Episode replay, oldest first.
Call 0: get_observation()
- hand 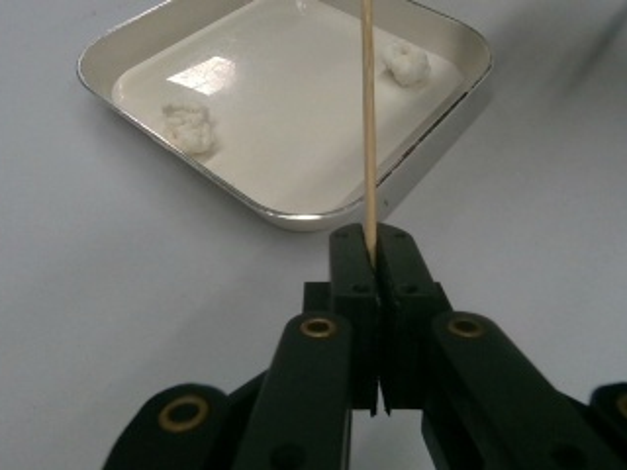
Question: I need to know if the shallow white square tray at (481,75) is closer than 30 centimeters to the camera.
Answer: Yes.

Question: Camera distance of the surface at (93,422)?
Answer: 12.5 centimeters.

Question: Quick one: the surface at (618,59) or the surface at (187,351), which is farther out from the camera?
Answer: The surface at (618,59).

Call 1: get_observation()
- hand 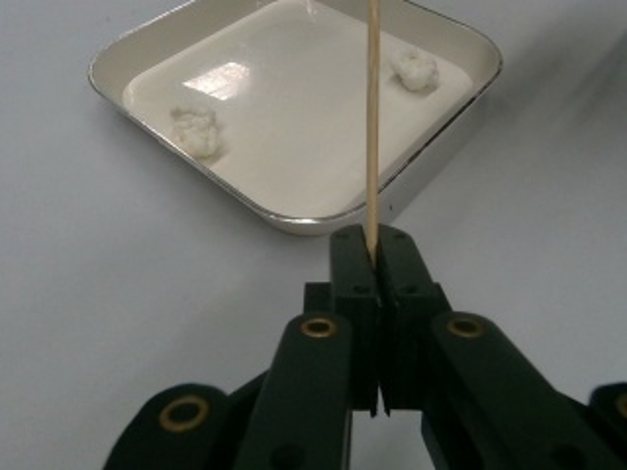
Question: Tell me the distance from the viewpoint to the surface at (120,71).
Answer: 20.3 centimeters.

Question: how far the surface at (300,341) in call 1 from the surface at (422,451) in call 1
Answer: 7.7 centimeters.

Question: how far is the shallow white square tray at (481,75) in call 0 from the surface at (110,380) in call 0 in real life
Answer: 19.0 centimeters.

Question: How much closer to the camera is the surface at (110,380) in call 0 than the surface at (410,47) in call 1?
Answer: 9.7 centimeters.

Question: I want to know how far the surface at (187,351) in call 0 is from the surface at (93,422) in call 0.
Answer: 3.2 centimeters.

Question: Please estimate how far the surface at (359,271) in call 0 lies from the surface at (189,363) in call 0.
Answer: 7.7 centimeters.

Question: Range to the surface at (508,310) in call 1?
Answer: 14.5 centimeters.

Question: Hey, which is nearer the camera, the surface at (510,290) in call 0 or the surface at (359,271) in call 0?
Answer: The surface at (359,271) in call 0.

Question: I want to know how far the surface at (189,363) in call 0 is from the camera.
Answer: 13.4 centimeters.

